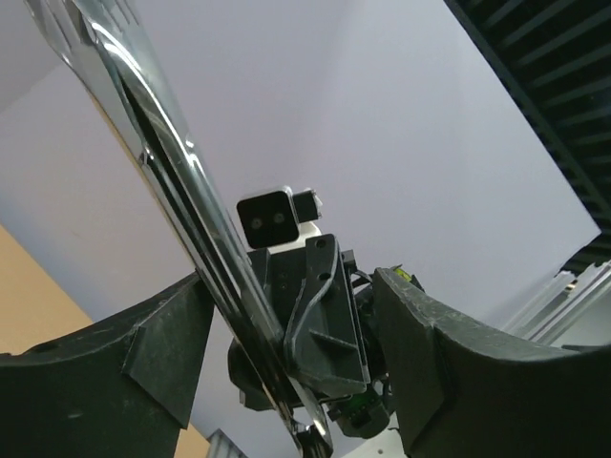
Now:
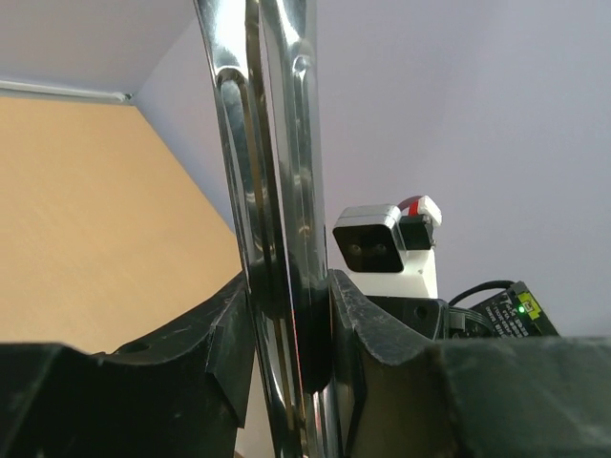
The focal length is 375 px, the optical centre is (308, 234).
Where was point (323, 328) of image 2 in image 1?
moved
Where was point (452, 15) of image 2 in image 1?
[290, 100]
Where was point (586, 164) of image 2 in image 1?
[403, 216]
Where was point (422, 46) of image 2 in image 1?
[268, 122]
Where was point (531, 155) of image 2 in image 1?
[364, 210]
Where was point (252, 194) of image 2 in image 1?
moved
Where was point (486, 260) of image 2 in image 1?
hidden
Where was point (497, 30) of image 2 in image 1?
[325, 113]
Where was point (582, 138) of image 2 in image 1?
[397, 196]
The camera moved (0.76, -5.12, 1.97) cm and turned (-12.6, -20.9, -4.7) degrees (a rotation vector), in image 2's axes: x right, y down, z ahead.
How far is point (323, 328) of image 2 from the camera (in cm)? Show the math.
Match in image 1: it moved, so can't triangulate
Estimated depth ≈ 12.0 cm
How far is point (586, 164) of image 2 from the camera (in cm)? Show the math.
Match in image 1: (403, 216)
Lens distortion: small
With the camera's turn undone = (403, 216) rotated by (12.6, 20.9, 4.7) degrees = (585, 135)
Shift in y = 135 - 164 = -29 px
Pixels from centre = 135 - 234 = -99 px
Depth = (focal length * move down - pixels from centre * move ahead) / shift = (375 * (-5.12) - (-99) * 1.97) / (-29) = (-1920 - (-195.03)) / (-29) = -1724.97 / (-29) = 59.5 cm
